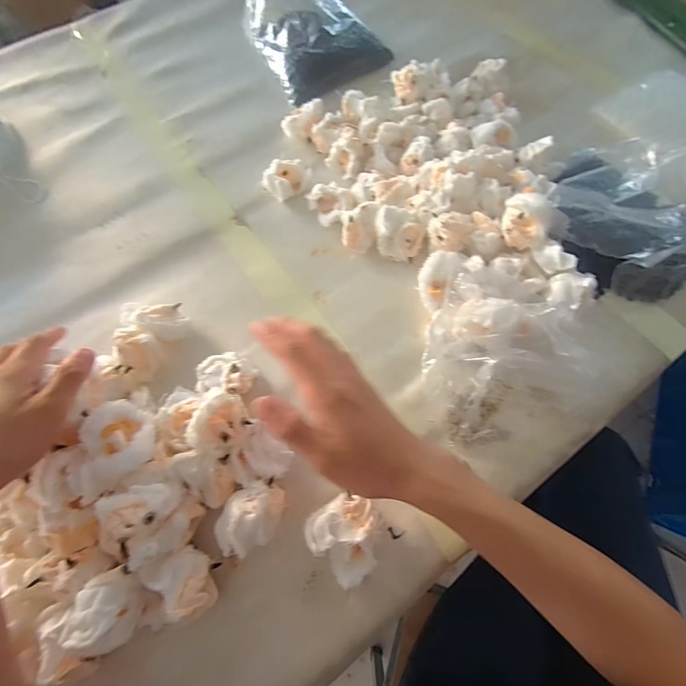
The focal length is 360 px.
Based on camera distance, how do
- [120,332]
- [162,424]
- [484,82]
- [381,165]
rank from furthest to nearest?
1. [484,82]
2. [381,165]
3. [120,332]
4. [162,424]

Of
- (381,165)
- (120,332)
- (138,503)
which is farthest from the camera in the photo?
(381,165)

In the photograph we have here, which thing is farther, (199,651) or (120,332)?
(120,332)

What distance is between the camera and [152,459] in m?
0.318

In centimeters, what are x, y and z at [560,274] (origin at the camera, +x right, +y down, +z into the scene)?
(22.5, -7.1, 37.1)

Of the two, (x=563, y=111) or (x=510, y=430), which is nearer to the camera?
(x=510, y=430)

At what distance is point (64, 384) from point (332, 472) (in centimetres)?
22.6

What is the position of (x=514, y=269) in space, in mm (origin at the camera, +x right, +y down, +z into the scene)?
(181, -77, 379)

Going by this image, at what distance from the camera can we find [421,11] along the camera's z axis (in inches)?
27.13

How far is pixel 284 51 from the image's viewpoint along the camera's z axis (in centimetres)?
56.4

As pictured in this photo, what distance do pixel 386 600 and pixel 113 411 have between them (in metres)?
0.285

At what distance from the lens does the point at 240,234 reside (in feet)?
1.584

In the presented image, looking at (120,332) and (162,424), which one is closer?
(162,424)

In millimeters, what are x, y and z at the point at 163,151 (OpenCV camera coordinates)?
(-268, -287, 538)

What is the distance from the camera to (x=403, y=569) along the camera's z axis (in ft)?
1.010

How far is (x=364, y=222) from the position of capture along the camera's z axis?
44.2 cm

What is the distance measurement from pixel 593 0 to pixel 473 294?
679mm

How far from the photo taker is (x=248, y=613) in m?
0.301

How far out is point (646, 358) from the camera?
1.222ft

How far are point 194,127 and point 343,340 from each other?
436mm

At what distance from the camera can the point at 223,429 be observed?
1.060 ft

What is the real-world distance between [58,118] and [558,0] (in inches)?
34.90

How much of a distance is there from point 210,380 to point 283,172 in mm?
311
